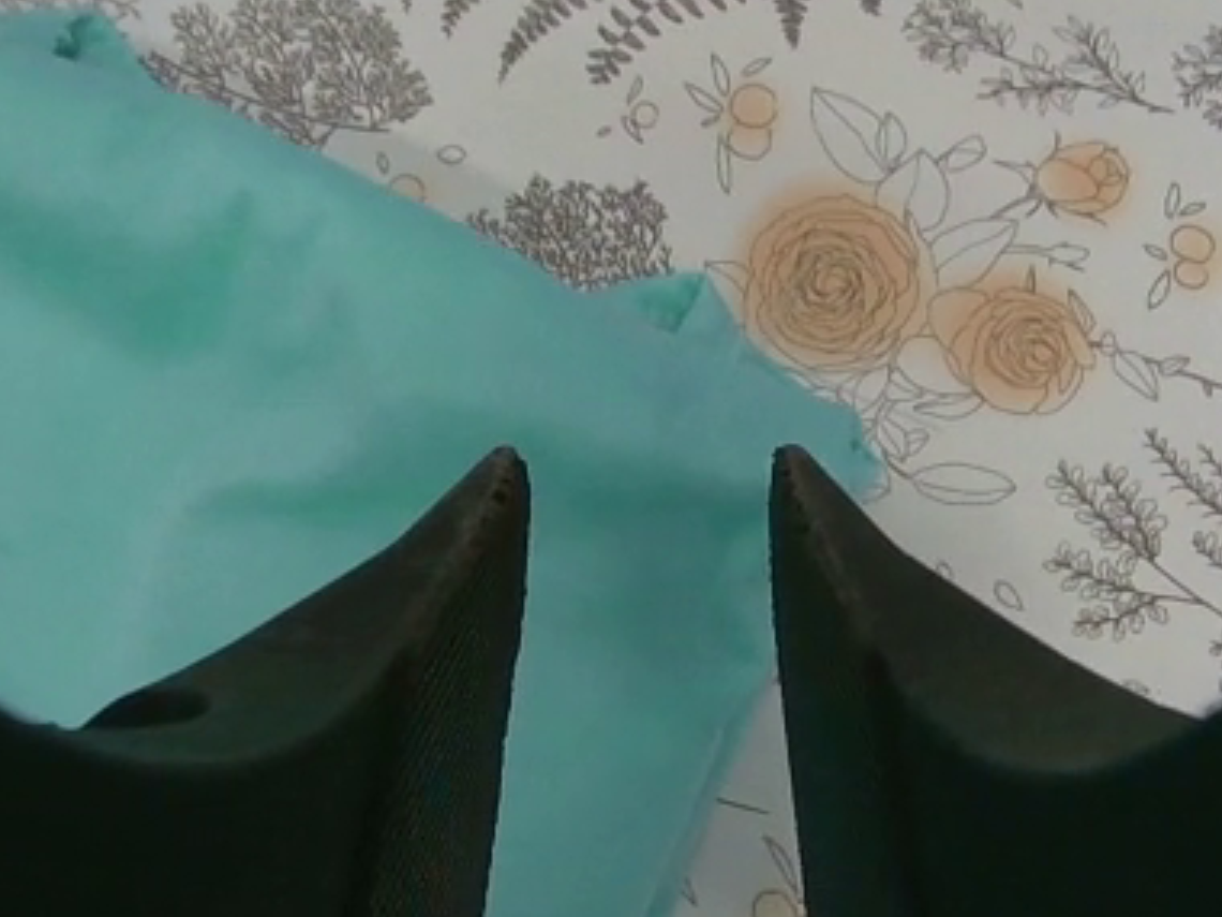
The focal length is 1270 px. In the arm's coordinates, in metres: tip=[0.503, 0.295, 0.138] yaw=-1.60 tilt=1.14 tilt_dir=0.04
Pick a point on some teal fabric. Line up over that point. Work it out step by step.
Teal fabric: pixel (53, 371)
Spot straight below the gripper: (717, 537)
Offset right in the image ≈ -0.137 m
Offset up in the image ≈ 0.035 m
Image right, in the arm's axes = (cos(yaw), sin(yaw)) = (cos(-1.60), sin(-1.60)) = (-0.029, -1.000)
Image up, in the arm's axes = (-sin(yaw), cos(yaw)) = (1.000, -0.029)
Move = offset right × image right + offset up × image up = -0.137 × (-0.029, -1.000) + 0.035 × (1.000, -0.029) = (0.039, 0.136) m
New position = tip + move = (0.503, 0.295) + (0.039, 0.136) = (0.542, 0.431) m
Length of the move = √(0.039² + 0.136²) = 0.141 m
Lined up already (within 0.02 m)? 0.141 ≥ 0.02, so no
